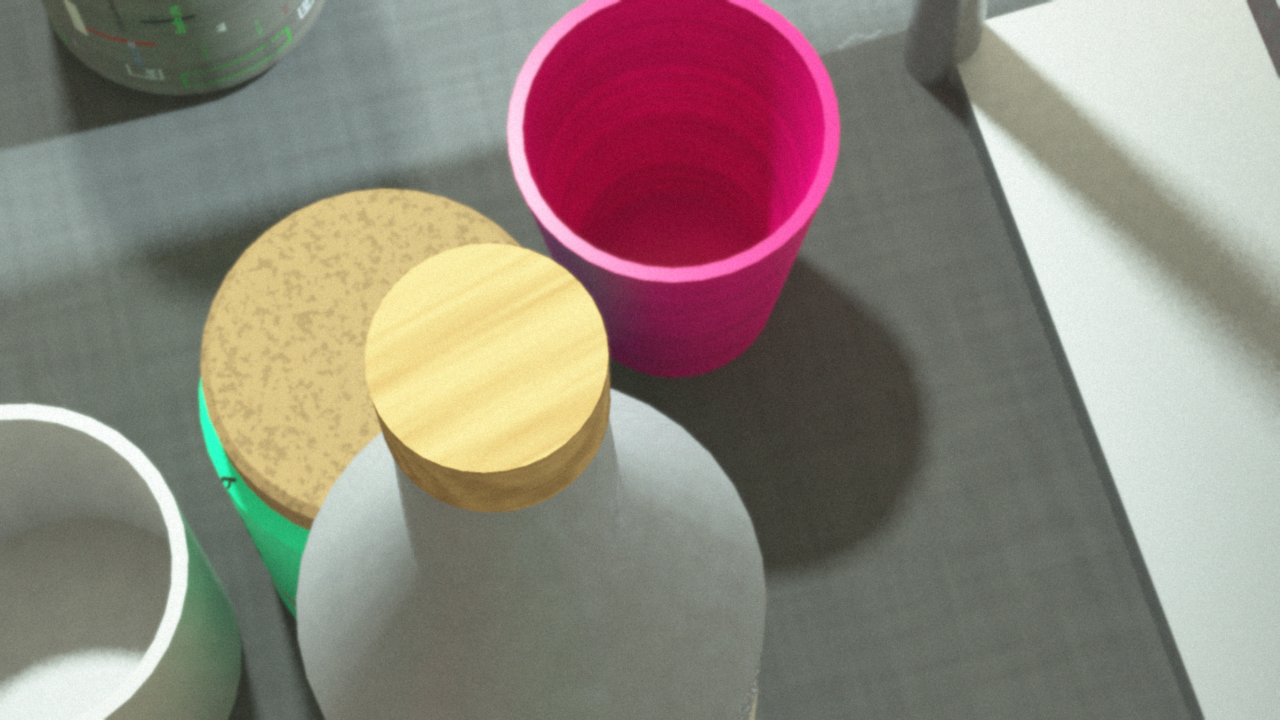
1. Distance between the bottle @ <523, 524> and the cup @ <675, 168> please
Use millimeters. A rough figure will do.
308 millimetres
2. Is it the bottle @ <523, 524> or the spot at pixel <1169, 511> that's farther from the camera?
the spot at pixel <1169, 511>
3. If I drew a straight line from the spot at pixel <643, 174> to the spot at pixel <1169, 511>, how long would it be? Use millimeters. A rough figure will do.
145 millimetres
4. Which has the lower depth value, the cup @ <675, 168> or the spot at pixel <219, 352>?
the spot at pixel <219, 352>
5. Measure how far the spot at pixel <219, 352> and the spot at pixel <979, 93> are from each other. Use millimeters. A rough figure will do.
217 millimetres
